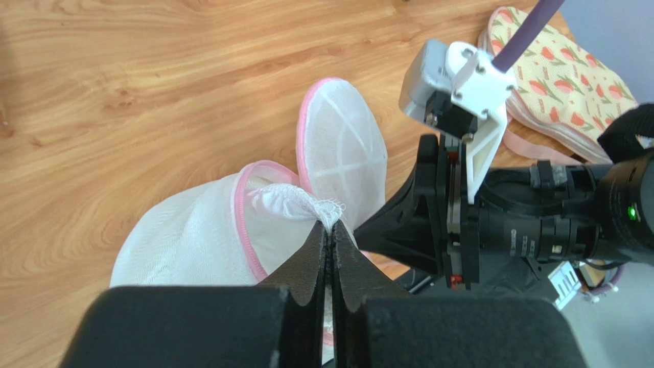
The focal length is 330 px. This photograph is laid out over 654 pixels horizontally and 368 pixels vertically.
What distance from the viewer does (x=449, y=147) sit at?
196 millimetres

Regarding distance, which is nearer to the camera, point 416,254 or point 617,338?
point 416,254

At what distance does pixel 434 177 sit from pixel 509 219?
0.049m

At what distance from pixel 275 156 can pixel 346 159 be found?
8.9 cm

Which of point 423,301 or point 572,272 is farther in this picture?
point 572,272

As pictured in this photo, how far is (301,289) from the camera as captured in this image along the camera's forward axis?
7.6 centimetres

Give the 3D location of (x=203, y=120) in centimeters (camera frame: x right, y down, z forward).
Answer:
(-12.4, -6.4, 31.9)

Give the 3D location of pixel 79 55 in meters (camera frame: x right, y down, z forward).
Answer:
(-0.225, -0.117, 0.293)

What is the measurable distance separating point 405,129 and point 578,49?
1.134 feet

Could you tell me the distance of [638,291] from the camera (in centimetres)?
48.3

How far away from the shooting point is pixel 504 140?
17.72 inches

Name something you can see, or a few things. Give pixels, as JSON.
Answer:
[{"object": "small soft white bra", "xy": [291, 203]}]

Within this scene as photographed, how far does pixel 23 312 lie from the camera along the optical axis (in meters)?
0.243

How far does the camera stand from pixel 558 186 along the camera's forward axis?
18.1cm

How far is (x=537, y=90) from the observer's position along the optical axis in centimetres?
46.1

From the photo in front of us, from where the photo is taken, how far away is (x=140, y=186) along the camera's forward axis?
28.7 centimetres

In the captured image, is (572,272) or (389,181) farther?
(572,272)

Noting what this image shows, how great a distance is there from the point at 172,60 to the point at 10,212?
183 mm
